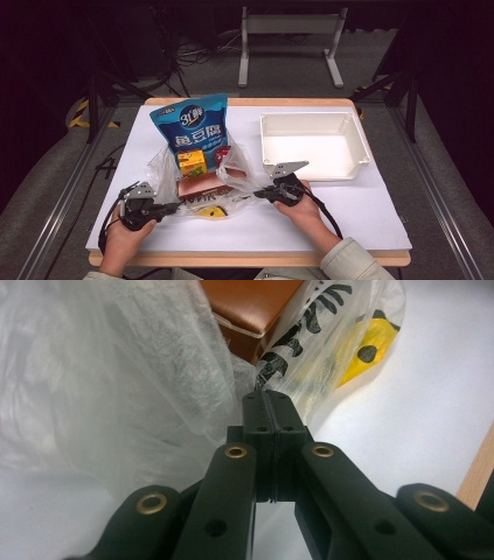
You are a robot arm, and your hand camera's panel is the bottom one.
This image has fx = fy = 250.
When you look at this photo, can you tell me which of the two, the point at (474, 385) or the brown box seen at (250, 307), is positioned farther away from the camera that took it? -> point at (474, 385)
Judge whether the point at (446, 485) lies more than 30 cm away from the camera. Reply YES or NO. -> NO
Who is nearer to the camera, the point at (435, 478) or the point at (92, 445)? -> point at (92, 445)
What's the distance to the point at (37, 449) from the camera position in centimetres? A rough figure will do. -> 10
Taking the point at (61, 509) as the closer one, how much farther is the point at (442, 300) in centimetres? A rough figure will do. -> 13
